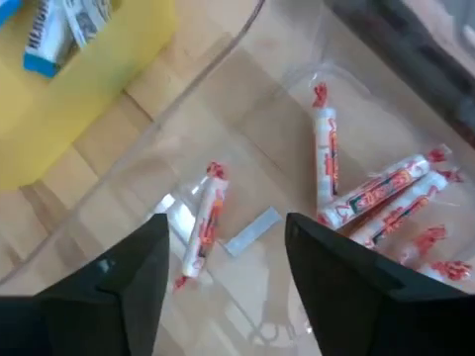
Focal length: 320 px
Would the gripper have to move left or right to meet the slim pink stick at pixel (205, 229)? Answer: left
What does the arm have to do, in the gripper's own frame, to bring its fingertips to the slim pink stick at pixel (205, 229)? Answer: left: 1.0 centimeters, down: 4.4 centimeters, forward: 7.6 centimeters
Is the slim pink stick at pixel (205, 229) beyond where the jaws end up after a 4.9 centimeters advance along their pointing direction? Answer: yes
